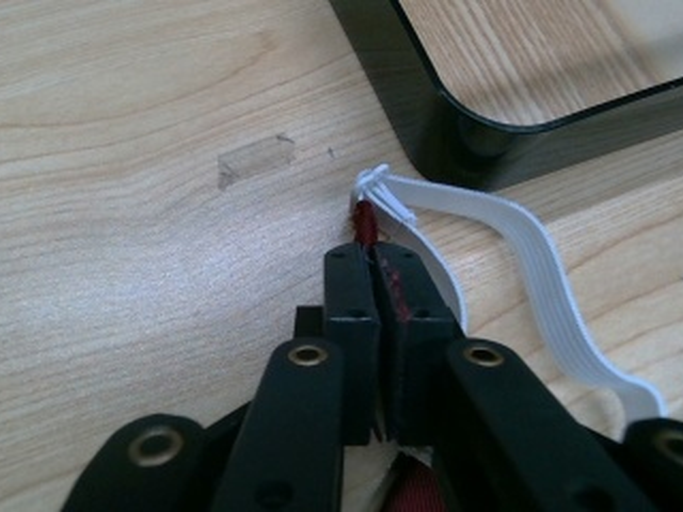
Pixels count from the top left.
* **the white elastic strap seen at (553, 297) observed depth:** 11.4 centimeters
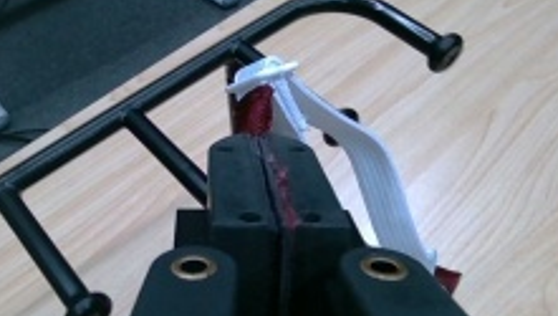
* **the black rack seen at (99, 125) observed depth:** 16.1 centimeters
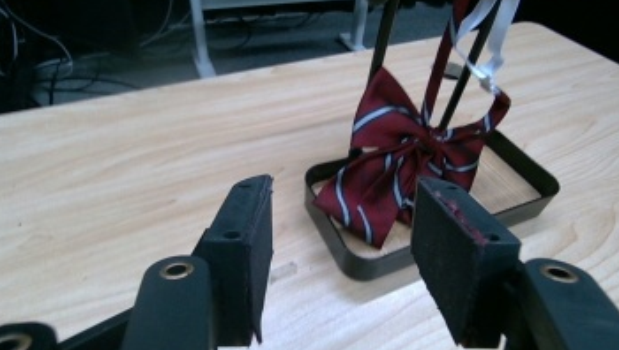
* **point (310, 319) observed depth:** 25.2 centimeters
